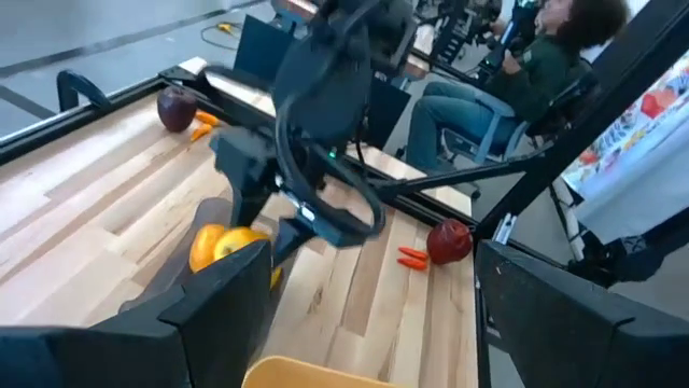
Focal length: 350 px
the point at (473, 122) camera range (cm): 201.7
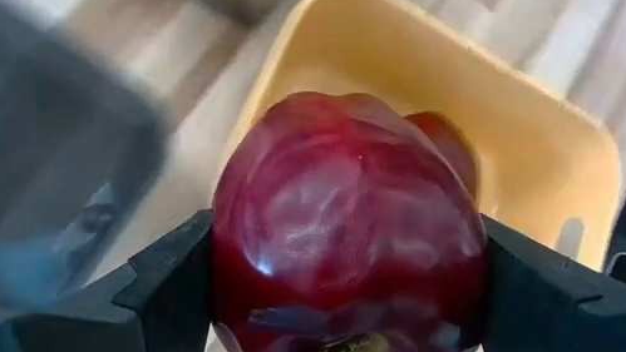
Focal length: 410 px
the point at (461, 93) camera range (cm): 24.2
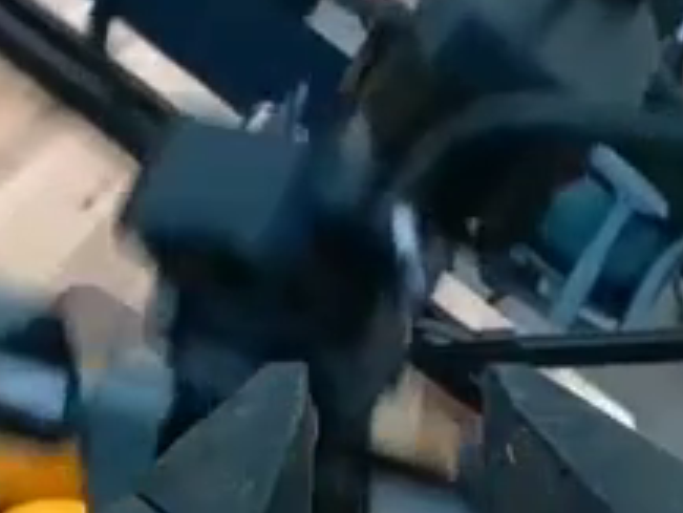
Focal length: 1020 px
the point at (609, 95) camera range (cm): 26.5
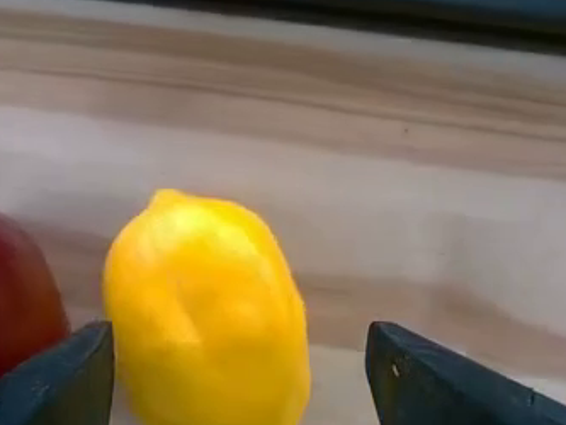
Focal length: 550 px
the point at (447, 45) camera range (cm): 17.7
